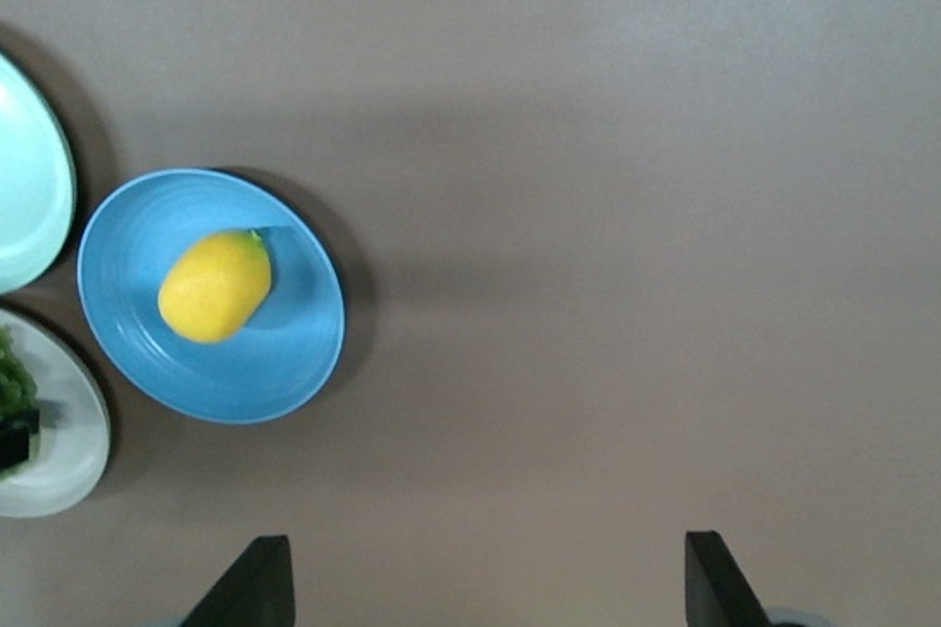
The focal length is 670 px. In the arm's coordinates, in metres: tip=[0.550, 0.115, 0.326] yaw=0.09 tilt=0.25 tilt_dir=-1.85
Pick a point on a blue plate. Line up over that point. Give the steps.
Blue plate: at (249, 378)
Spot straight below the gripper: (556, 223)
Error right in the image ≈ -0.241 m
Error up in the image ≈ -0.123 m
Image right, in the arm's axes = (cos(yaw), sin(yaw)) = (cos(0.09), sin(0.09)) = (0.996, 0.090)
Image up, in the arm's axes = (-sin(yaw), cos(yaw)) = (-0.090, 0.996)
Move = error right · image right + error up · image up = -0.241 · (0.996, 0.090) + (-0.123) · (-0.090, 0.996) = (-0.229, -0.144) m
Goal = tip + move = (0.550, 0.115) + (-0.229, -0.144) = (0.321, -0.029) m
Distance to move = √((-0.229)² + (-0.144)²) = 0.271 m
Lined up before moving (within 0.02 m)? 0.271 ≥ 0.02, so no
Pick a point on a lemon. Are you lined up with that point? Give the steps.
Lemon: at (218, 279)
Spot straight below the gripper: (556, 223)
Error right in the image ≈ -0.223 m
Error up in the image ≈ -0.025 m
Image right, in the arm's axes = (cos(yaw), sin(yaw)) = (cos(0.09), sin(0.09)) = (0.996, 0.090)
Image up, in the arm's axes = (-sin(yaw), cos(yaw)) = (-0.090, 0.996)
Move = error right · image right + error up · image up = -0.223 · (0.996, 0.090) + (-0.025) · (-0.090, 0.996) = (-0.220, -0.045) m
Goal = tip + move = (0.550, 0.115) + (-0.220, -0.045) = (0.330, 0.070) m
Distance to move = √((-0.220)² + (-0.045)²) = 0.225 m
Lined up (within 0.02 m)? 0.225 ≥ 0.02, so no
